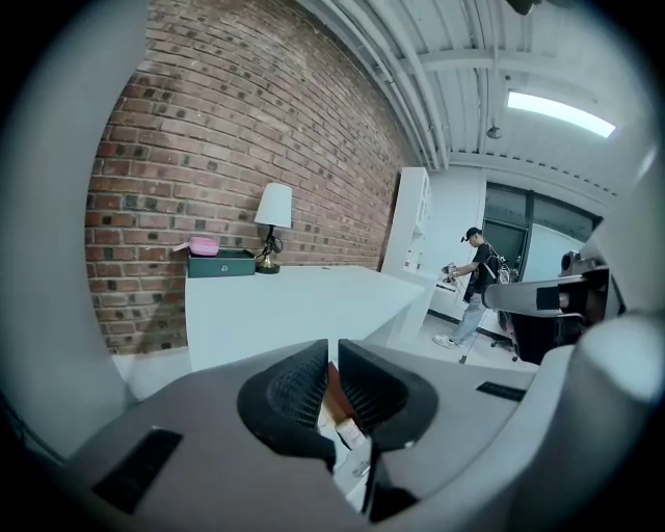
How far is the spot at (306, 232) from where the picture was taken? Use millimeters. 969
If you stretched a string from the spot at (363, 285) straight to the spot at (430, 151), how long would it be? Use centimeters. 255.1
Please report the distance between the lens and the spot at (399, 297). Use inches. 29.9
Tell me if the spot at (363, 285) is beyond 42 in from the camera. no
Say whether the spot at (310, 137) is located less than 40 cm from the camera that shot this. no
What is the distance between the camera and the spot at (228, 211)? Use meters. 0.599
